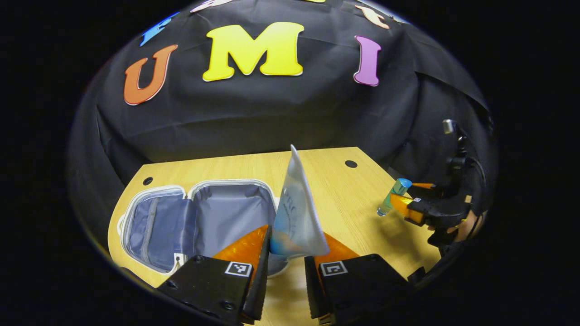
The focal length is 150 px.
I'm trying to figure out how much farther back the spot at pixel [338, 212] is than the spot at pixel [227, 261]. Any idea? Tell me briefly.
About 0.30 metres further away.
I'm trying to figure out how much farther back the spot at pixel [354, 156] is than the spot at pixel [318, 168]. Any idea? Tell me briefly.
About 0.09 metres further away.
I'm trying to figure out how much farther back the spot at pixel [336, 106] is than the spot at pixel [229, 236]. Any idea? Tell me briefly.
About 0.25 metres further away.
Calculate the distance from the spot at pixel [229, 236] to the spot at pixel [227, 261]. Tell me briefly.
About 0.25 metres apart.
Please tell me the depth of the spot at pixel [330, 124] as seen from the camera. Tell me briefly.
Maybe 0.57 metres.
